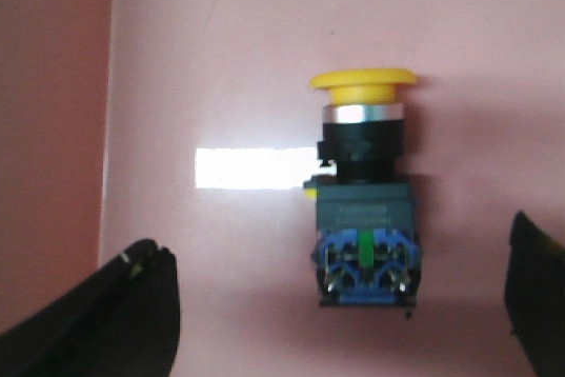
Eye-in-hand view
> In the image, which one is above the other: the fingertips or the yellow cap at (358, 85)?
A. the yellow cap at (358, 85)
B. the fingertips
A
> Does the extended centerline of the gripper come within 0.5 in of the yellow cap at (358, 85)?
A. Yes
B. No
B
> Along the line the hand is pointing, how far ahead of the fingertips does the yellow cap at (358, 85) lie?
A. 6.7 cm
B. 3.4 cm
A
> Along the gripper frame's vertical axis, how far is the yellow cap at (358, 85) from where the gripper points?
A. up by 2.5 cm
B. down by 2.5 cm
A
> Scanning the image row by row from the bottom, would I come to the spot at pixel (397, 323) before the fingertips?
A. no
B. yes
B
